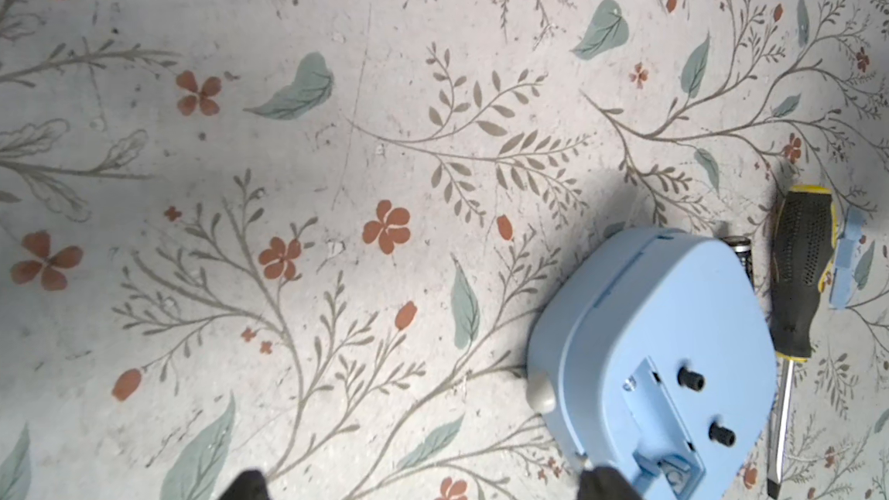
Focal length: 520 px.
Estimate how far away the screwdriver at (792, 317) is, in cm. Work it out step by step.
Real span ~ 15.6 cm
Endpoints: (769, 495), (810, 185)
Apparent span = sqrt((810 - 769)**2 + (495 - 185)**2) = 313 px
Depth = focal length * real span / apparent span = 520 * 15.6 / 313 = 25.9 cm
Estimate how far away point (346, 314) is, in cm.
16.4
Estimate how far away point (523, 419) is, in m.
0.199
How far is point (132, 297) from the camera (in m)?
0.135
